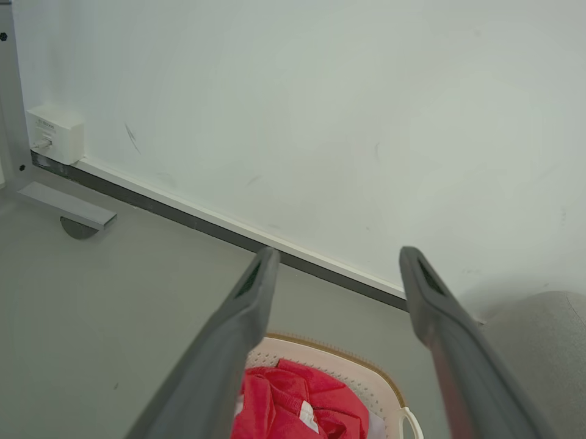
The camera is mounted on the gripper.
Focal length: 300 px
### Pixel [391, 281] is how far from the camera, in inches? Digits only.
30.0

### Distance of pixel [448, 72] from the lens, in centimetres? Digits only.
48.6

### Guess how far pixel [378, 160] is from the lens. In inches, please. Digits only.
23.4

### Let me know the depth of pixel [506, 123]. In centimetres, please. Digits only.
50.3

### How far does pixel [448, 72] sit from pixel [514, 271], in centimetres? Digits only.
51.2

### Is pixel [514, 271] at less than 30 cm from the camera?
nope

